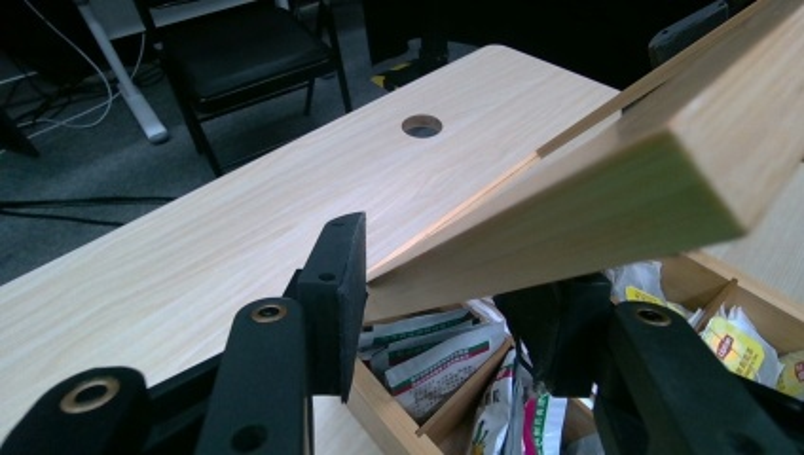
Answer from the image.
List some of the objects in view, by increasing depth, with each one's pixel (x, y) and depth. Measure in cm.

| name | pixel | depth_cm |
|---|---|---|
| tea bag packet | [490, 429] | 20.9 |
| yellow tea packet | [740, 353] | 22.5 |
| tea bag packet | [730, 336] | 22.8 |
| tea bag packet | [484, 308] | 25.1 |
| yellow tea packet | [632, 292] | 26.4 |
| black folding chair | [230, 59] | 106.5 |

